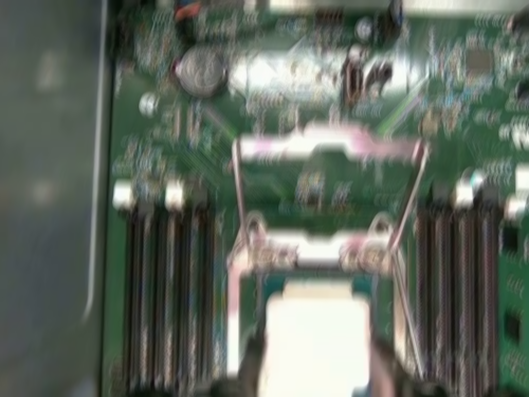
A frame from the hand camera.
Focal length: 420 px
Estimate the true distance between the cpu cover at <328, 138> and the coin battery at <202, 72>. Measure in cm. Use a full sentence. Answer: The real-world distance between the cpu cover at <328, 138> and the coin battery at <202, 72> is approximately 7.9 centimeters.
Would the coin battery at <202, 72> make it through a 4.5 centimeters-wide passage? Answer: yep
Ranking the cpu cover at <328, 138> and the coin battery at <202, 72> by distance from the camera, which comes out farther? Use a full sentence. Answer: From the camera's viewpoint, the farther of the cpu cover at <328, 138> and the coin battery at <202, 72> is the coin battery.
